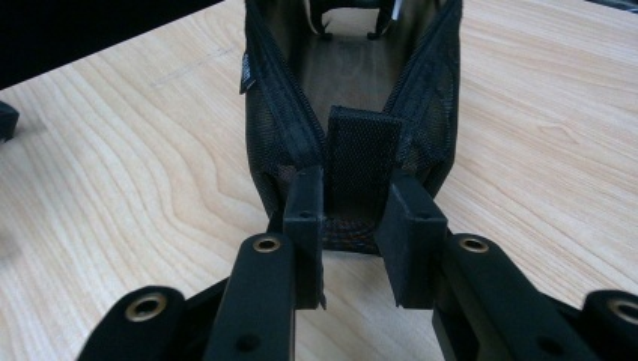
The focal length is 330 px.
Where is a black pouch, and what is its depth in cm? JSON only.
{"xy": [351, 89], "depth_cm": 21.2}
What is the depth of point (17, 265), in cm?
15.2
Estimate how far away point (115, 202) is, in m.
0.173
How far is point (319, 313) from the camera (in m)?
0.134
